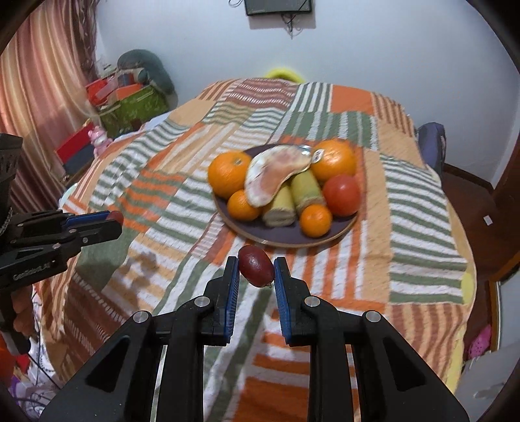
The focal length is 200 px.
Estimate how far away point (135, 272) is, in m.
0.200
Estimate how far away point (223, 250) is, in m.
0.217
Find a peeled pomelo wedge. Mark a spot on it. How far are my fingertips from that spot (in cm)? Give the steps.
Where the fingertips would meet: pixel (255, 270), depth ≈ 12.9 cm
Peeled pomelo wedge: pixel (273, 166), depth ≈ 21.9 cm
Ahead = object depth − fingertip depth = 21.9 − 12.9 = 9.0 cm
Right of the fingertips ≈ 2.0 cm
Down from the fingertips ≈ -9.1 cm
Total distance = √(ahead² + right² + down²) = √(9.0² + 2.0² + (-9.1)²) = 13.0 cm
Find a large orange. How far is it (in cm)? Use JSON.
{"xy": [226, 170], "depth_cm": 22.4}
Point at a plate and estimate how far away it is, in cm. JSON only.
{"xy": [289, 236], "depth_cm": 21.1}
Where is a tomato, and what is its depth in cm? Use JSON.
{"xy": [342, 192], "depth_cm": 20.2}
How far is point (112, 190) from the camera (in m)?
0.295
